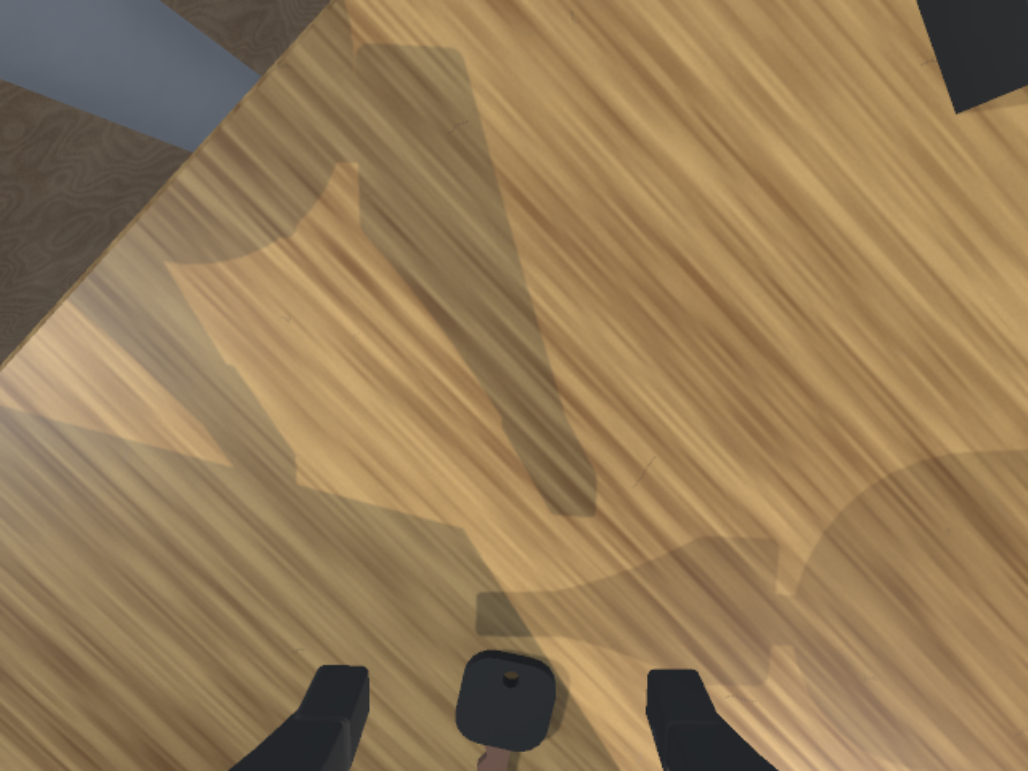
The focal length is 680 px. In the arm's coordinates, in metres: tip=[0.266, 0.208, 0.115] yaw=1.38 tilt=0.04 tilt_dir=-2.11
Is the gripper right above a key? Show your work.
Key: pixel (505, 705)
Where the gripper would land: (513, 620)
Gap right in the picture ≈ -0.001 m
Gap up in the picture ≈ -0.019 m
Picture right, in the arm's axes = (cos(yaw), sin(yaw)) = (cos(1.38), sin(1.38)) = (0.190, 0.982)
Picture up, in the arm's axes = (-sin(yaw), cos(yaw)) = (-0.982, 0.190)
Move = gap right × picture right + gap up × picture up = -0.001 × (0.190, 0.982) + (-0.019) × (-0.982, 0.190) = (0.018, -0.005) m
Goal = tip + move = (0.266, 0.208) + (0.018, -0.005) = (0.284, 0.203) m
Length of the move = √(0.018² + (-0.005)²) = 0.019 m
Lined up (within 0.02 m)? 0.019 < 0.02, so yes
